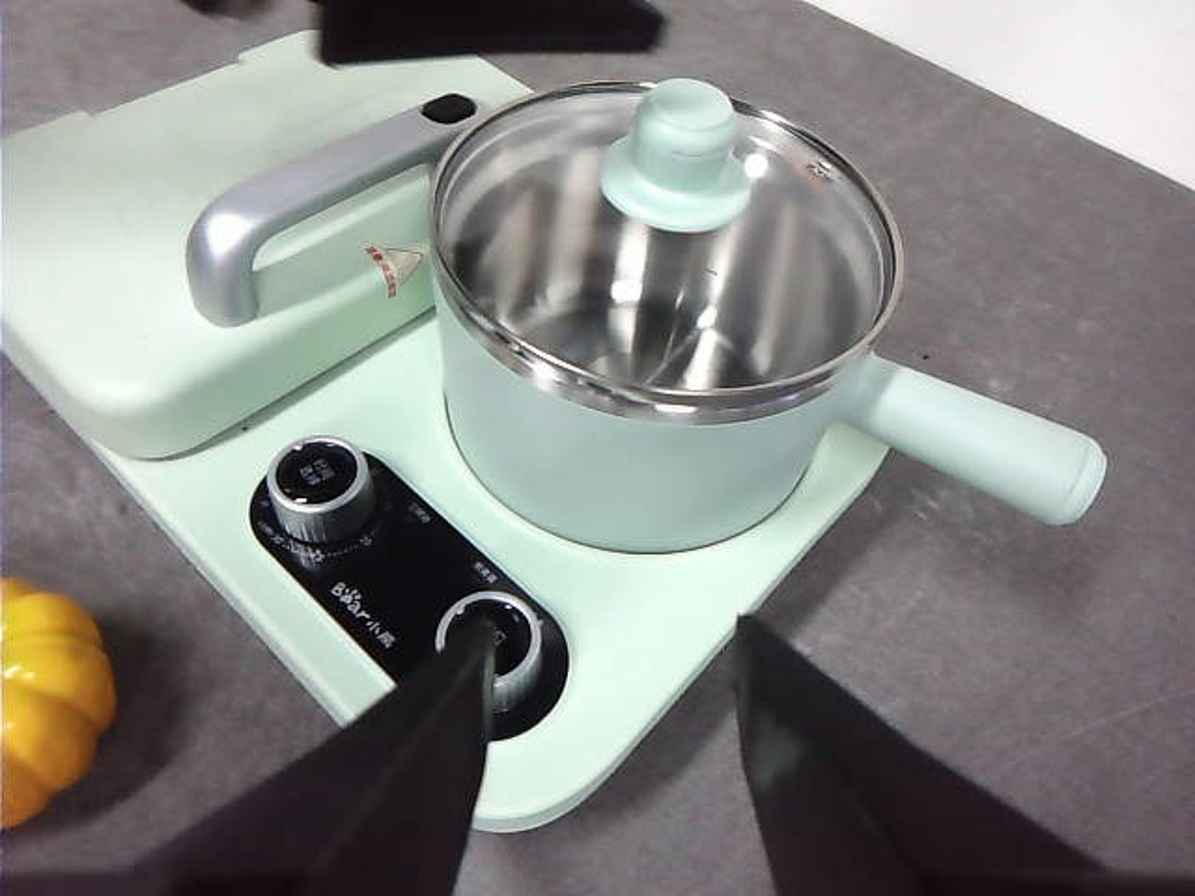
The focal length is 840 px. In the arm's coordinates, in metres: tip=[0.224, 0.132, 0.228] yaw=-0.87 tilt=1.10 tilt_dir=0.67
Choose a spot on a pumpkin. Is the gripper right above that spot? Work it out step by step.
Pumpkin: at (60, 689)
Spot straight below the gripper: below the image
Error right in the image ≈ -0.164 m
Error up in the image ≈ 0.058 m
Image right, in the arm's axes = (cos(yaw), sin(yaw)) = (cos(-0.87), sin(-0.87)) = (0.645, -0.764)
Image up, in the arm's axes = (-sin(yaw), cos(yaw)) = (0.764, 0.645)
Move = error right × image right + error up × image up = -0.164 × (0.645, -0.764) + 0.058 × (0.764, 0.645) = (-0.061, 0.163) m
Target = tip + move = (0.224, 0.132) + (-0.061, 0.163) = (0.163, 0.295) m
Distance to move = √((-0.061)² + 0.163²) = 0.174 m
Lined up (within 0.02 m)? 0.174 ≥ 0.02, so no
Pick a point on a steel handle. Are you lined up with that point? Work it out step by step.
Steel handle: at (322, 178)
Spot straight below the gripper: below the image
Error right in the image ≈ -0.103 m
Error up in the image ≈ 0.214 m
Image right, in the arm's axes = (cos(yaw), sin(yaw)) = (cos(-0.87), sin(-0.87)) = (0.645, -0.764)
Image up, in the arm's axes = (-sin(yaw), cos(yaw)) = (0.764, 0.645)
Move = error right × image right + error up × image up = -0.103 × (0.645, -0.764) + 0.214 × (0.764, 0.645) = (0.097, 0.217) m
Target = tip + move = (0.224, 0.132) + (0.097, 0.217) = (0.321, 0.349) m
Distance to move = √(0.097² + 0.217²) = 0.238 m
Lined up (within 0.02 m)? 0.238 ≥ 0.02, so no
